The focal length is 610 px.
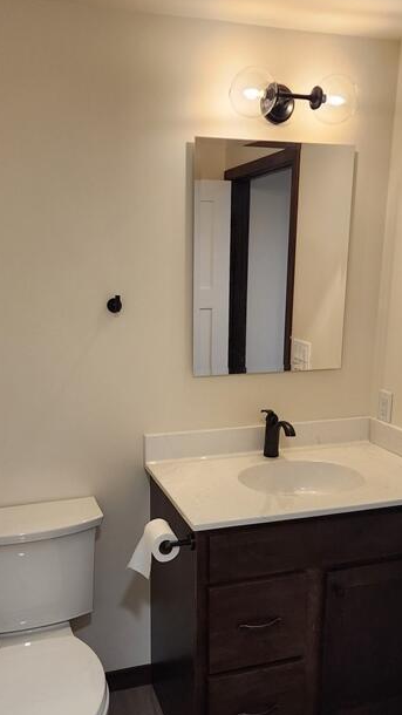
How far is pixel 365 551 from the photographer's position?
6.15ft

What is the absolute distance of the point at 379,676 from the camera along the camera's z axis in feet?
6.42

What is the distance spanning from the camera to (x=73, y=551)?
74.8 inches

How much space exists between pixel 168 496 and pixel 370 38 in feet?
5.63

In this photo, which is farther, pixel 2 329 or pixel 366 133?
pixel 366 133

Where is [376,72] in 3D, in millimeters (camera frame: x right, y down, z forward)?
(619, -1004, 2261)

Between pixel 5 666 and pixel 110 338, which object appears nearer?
pixel 5 666

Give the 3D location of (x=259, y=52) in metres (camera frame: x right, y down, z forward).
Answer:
(0.19, -1.01, 2.11)

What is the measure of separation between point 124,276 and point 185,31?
790 mm

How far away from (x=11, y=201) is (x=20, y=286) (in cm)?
26

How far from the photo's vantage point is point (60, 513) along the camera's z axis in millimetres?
1943

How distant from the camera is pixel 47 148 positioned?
193cm

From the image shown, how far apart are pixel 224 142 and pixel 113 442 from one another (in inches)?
42.2

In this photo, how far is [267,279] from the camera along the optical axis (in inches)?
86.9

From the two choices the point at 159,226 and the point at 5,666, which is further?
the point at 159,226

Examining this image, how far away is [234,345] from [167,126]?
76 centimetres

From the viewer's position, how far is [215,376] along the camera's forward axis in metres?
2.21

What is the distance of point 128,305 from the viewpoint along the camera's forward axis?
2.07 metres

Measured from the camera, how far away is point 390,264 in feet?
7.69

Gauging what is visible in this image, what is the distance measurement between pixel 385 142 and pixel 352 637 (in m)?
1.73

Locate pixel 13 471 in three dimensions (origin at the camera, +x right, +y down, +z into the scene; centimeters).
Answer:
(-63, 38, 201)
